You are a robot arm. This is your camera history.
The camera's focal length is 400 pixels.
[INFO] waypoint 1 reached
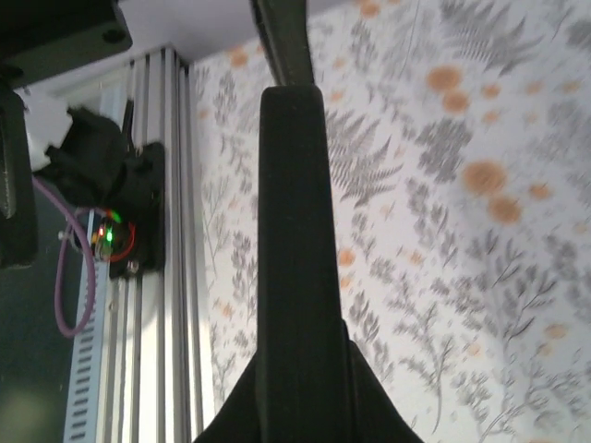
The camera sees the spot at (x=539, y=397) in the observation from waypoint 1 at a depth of 0.306 m.
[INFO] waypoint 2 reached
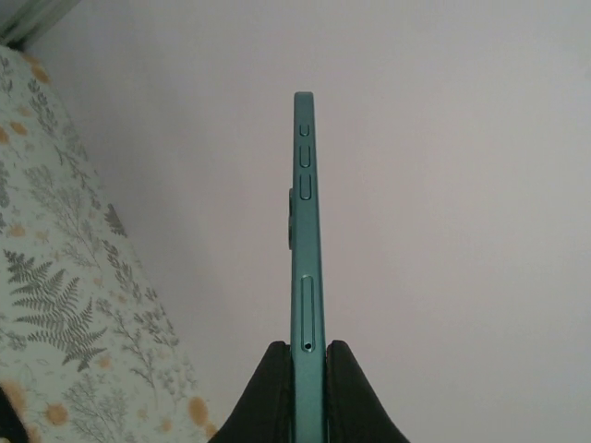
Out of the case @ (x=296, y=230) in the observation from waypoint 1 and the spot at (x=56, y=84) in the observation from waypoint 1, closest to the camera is the case @ (x=296, y=230) in the observation from waypoint 1.
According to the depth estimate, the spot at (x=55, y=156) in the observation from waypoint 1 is 0.373 m from the camera.
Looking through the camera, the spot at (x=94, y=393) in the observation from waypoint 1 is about 0.425 m away.
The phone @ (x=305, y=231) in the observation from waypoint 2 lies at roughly 0.106 m from the camera.
